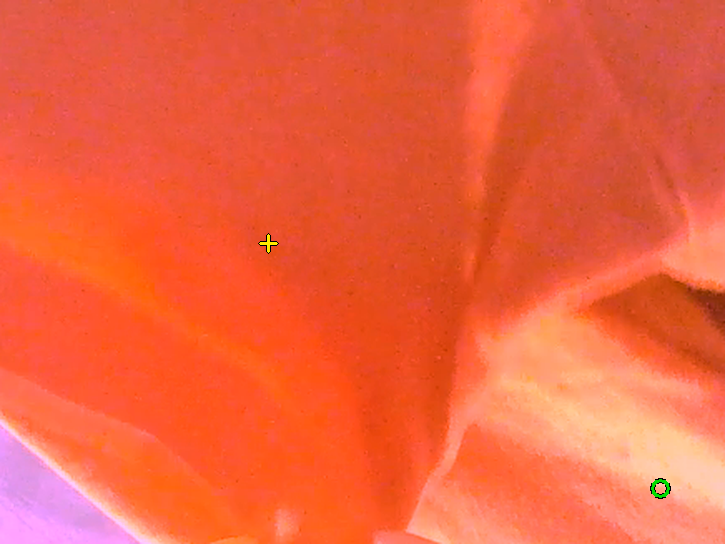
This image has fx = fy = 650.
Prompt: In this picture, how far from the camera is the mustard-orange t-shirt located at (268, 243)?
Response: around 0.114 metres

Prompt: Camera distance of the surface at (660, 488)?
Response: around 0.114 metres

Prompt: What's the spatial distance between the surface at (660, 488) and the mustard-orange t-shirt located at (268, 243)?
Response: around 0.080 metres

